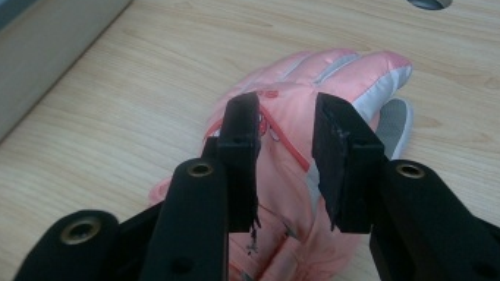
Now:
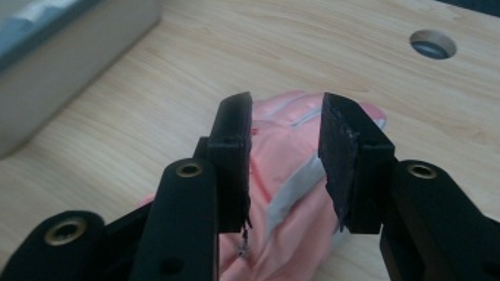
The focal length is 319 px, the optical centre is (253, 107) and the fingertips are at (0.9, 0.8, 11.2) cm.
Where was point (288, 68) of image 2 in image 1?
[282, 34]
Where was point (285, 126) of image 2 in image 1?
[307, 84]
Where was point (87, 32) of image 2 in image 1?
[52, 14]
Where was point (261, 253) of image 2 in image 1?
[311, 228]
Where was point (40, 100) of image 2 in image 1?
[7, 96]
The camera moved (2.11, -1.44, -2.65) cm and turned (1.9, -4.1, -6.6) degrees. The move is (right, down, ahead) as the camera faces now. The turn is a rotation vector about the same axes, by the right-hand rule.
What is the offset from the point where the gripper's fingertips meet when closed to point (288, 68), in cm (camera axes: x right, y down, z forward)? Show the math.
Same point in image 1: (282, 34)
Lens distortion: small
With the camera's turn undone = (282, 34) rotated by (-1.9, 4.1, 6.6) degrees = (313, 49)
Parallax in x = 313 - 288 = 25 px
Pixels from centre = 313 - 253 = 60 px
Depth = (focal length · move right - pixels from centre · move ahead) / parallax = (319 · 2.11 - 60 · (-2.65)) / 25 = (673.09 - (-159)) / 25 = 832.09 / 25 = 33.3 cm
Right of the camera = (x - centre x) · depth / focal length = (288 - 253) · 33.3 / 319 = 3.7 cm
Down from the camera = (y - centre y) · depth / focal length = (68 - 107) · 33.3 / 319 = -4.1 cm
From the fingertips = (right, down, depth) - fingertips = (3.7, -4.1, 33.3) - (0.9, 0.8, 11.2) = (2.8, -4.9, 22.1) cm
Is that point where the fingertips would close? no
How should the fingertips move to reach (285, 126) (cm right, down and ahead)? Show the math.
Same point in image 1: (307, 84)
Lens distortion: small
With the camera's turn undone = (307, 84) rotated by (-1.9, 4.1, 6.6) degrees = (332, 102)
Parallax in x = 332 - 285 = 47 px
Pixels from centre = 332 - 253 = 79 px
Depth = (focal length · move right - pixels from centre · move ahead) / parallax = (319 · 2.11 - 79 · (-2.65)) / 47 = (673.09 - (-209.35)) / 47 = 882.44 / 47 = 18.8 cm
Right of the camera = (x - centre x) · depth / focal length = (285 - 253) · 18.8 / 319 = 1.9 cm
Down from the camera = (y - centre y) · depth / focal length = (126 - 107) · 18.8 / 319 = 1.1 cm
From the fingertips = (right, down, depth) - fingertips = (1.9, 1.1, 18.8) - (0.9, 0.8, 11.2) = (1.0, 0.3, 7.6) cm
Is that point where the fingertips would close? no
